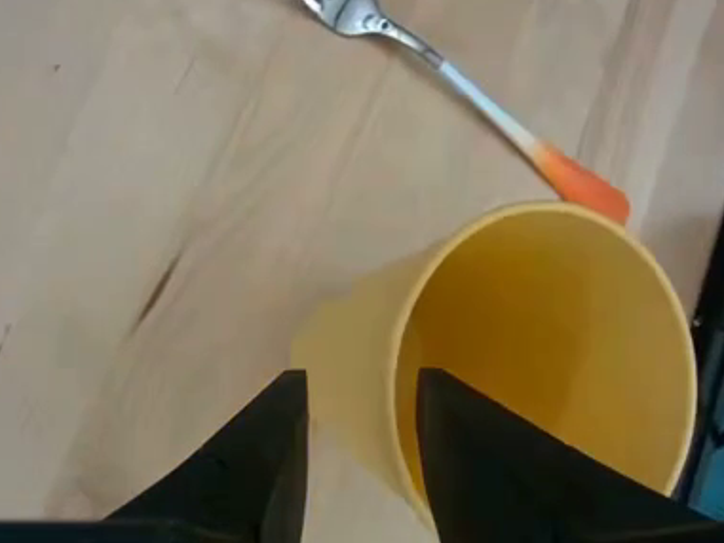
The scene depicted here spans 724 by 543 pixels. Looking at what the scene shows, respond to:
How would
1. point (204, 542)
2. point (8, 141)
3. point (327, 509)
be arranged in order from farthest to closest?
point (327, 509)
point (8, 141)
point (204, 542)

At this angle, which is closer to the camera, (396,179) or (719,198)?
(396,179)

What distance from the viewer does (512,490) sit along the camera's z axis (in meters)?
0.07

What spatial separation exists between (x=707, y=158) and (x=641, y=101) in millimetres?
52

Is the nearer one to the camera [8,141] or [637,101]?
[8,141]

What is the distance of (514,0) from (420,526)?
0.765 feet

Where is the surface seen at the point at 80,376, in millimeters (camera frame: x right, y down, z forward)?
(-92, 35, 192)

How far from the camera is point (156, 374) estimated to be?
7.99 inches

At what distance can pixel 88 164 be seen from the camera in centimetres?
20.0

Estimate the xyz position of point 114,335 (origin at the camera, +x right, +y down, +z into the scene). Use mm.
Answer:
(-83, 21, 198)

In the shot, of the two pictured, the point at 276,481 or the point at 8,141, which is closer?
the point at 276,481

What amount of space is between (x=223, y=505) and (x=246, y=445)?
0.01m

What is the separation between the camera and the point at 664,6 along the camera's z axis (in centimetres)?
33.5

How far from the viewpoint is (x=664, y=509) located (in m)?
0.06

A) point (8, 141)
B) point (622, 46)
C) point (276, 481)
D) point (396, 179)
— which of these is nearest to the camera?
point (276, 481)

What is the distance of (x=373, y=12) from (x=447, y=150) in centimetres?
6.4

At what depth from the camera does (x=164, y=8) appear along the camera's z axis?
0.714 feet

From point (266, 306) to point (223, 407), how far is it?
0.04 meters

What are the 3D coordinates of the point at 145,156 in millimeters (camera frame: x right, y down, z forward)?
(-76, -40, 209)

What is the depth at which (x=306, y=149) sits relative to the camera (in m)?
0.24

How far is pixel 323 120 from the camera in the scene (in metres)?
0.24

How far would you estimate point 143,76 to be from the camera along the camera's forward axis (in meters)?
0.21
